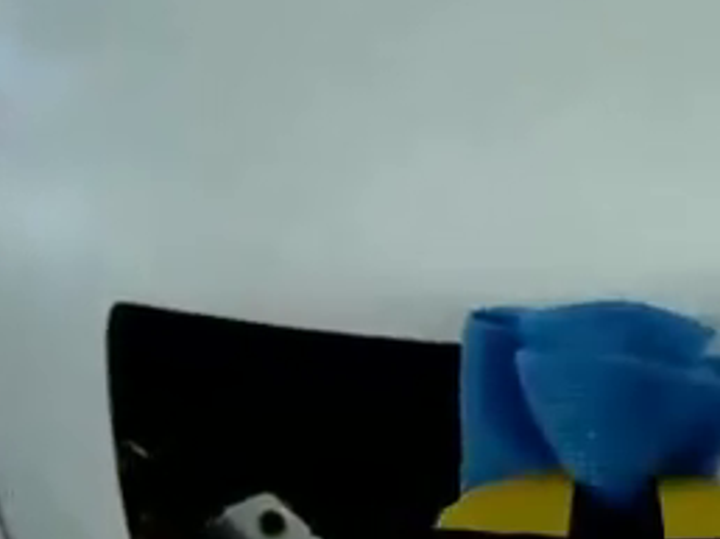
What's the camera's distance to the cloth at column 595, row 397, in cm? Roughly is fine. It's about 9 centimeters away.
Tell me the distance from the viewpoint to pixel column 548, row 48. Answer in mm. It's about 140 millimeters away.
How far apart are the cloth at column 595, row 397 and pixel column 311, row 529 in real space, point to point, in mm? About 120 millimeters.
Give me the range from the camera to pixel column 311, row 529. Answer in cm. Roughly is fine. 18 centimeters, roughly.
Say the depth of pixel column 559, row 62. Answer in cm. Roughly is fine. I'd say 14 centimeters.
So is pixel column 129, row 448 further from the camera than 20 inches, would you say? No.
